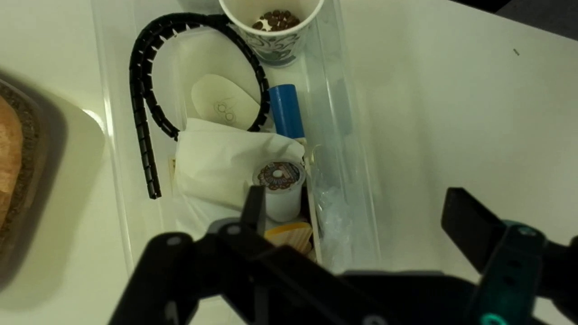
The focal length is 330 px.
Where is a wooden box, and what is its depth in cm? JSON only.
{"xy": [315, 221], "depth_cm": 31.1}
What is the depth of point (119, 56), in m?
0.380
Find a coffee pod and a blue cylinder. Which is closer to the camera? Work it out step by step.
Coffee pod: pixel (283, 201), depth ≈ 30.0 cm
Blue cylinder: pixel (286, 110), depth ≈ 35.2 cm
Depths: 30.0 < 35.2
Closer: coffee pod
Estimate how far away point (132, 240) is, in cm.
37.5
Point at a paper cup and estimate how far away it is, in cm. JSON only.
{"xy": [275, 45], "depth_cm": 29.0}
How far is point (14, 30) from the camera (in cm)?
38.4
